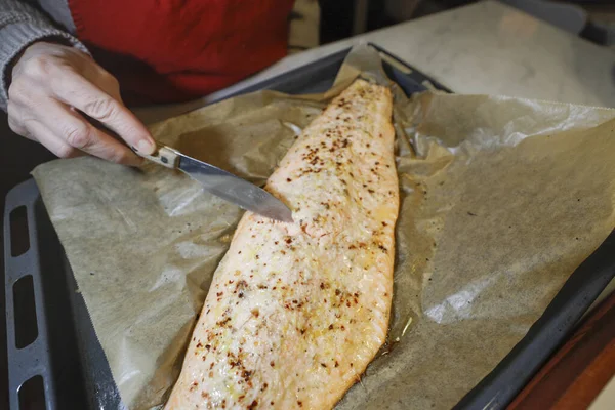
Q1. How wide does the hand have to open to take the knife at (223, 185)?
A1. Around 22 mm.

